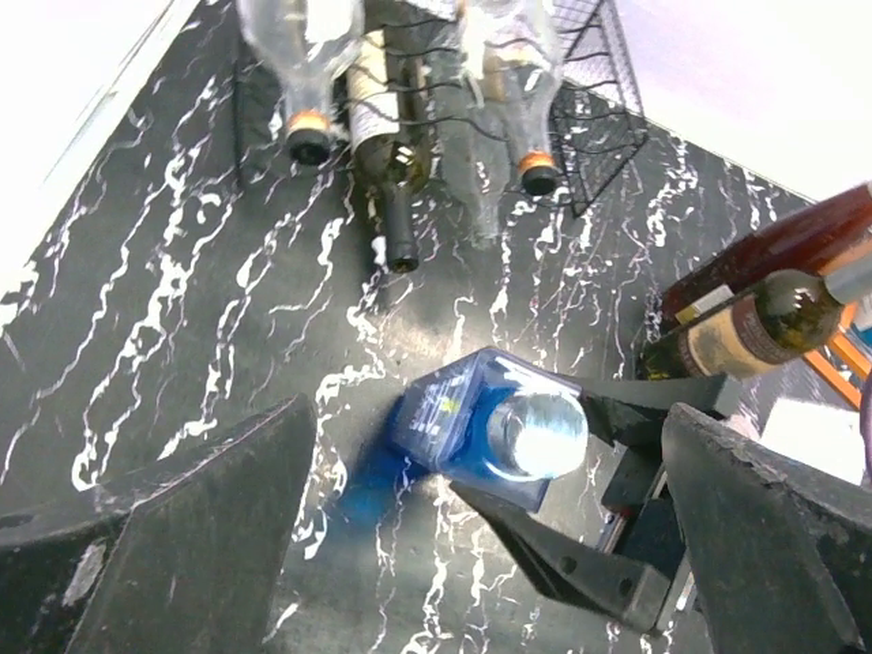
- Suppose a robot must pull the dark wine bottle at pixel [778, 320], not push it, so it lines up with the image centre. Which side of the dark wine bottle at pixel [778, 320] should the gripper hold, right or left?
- Left
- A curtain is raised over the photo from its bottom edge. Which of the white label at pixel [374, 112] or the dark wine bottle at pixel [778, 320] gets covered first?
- The dark wine bottle
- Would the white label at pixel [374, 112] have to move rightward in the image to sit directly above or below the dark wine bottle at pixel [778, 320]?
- Yes
